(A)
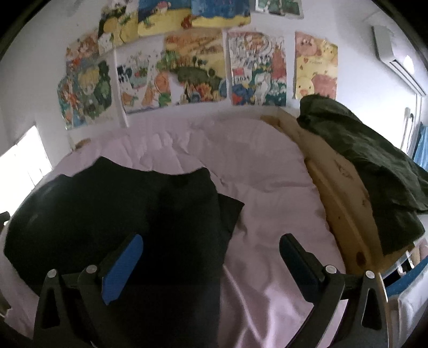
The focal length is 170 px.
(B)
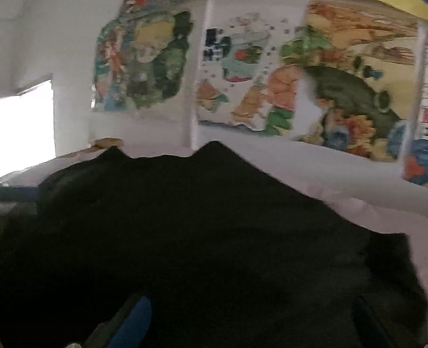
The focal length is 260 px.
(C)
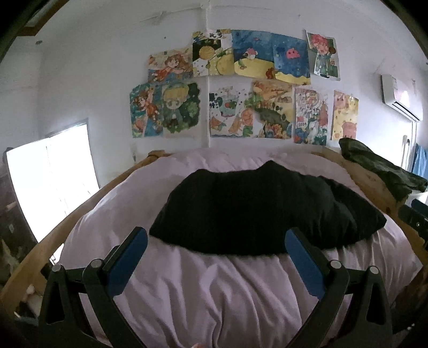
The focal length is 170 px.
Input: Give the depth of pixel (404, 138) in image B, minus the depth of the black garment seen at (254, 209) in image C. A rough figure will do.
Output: 15 cm
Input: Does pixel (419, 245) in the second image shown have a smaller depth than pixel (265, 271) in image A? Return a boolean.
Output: false
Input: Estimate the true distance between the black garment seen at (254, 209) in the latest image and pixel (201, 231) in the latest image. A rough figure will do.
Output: 10 cm
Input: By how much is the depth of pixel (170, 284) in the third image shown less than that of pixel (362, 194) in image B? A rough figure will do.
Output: 28 cm
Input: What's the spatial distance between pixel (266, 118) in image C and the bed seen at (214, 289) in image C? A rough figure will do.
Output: 95 cm
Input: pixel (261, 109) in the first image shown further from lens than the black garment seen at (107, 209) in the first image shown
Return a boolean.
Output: true
